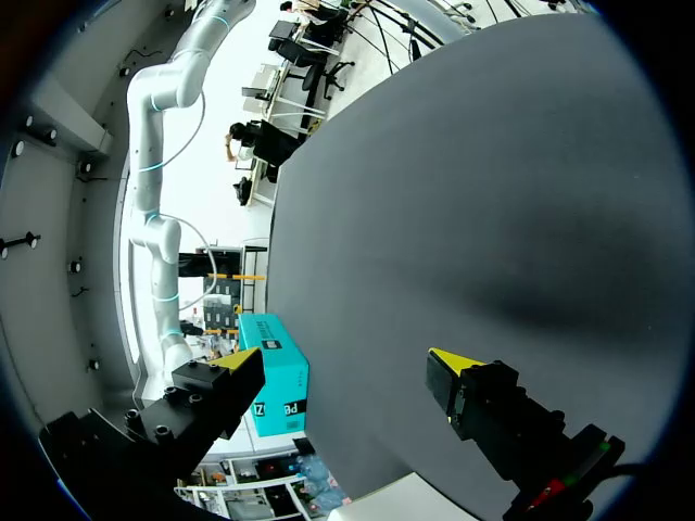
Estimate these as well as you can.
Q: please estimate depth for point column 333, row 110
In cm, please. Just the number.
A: 237.2
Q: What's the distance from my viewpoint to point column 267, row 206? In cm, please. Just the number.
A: 309.0
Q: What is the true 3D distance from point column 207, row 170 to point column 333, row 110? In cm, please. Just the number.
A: 190.0
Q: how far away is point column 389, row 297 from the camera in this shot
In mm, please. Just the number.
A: 333
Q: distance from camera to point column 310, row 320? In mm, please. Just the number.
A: 585
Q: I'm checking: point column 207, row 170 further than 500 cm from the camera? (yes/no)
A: No.
